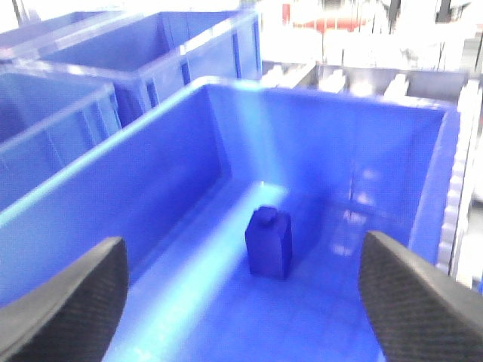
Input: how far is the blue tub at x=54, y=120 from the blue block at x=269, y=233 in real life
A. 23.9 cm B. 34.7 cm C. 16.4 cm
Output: B
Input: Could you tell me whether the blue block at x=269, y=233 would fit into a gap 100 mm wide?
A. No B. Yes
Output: B
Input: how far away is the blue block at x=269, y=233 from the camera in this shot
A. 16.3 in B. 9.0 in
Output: A
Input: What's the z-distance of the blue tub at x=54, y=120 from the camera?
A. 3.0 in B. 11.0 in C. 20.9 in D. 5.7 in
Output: C
